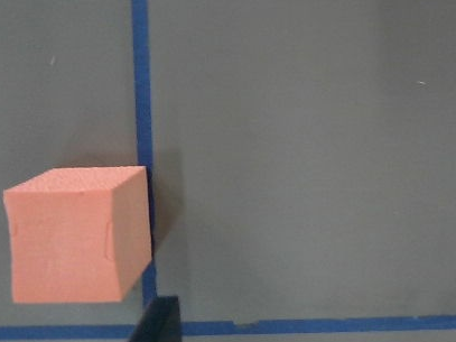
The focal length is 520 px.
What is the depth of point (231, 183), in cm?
33.2
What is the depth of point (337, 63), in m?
0.323
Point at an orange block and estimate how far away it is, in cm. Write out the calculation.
Location: (77, 232)
Endpoints: (10, 240), (151, 230)
Span in the image = √((151 − 10)² + (240 − 230)²) = 141 px
Actual span ≈ 8.0 cm
Distance = focal length × actual span / span in the image = 520 × 8.0 / 141 = 29.5 cm
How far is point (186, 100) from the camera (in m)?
0.325
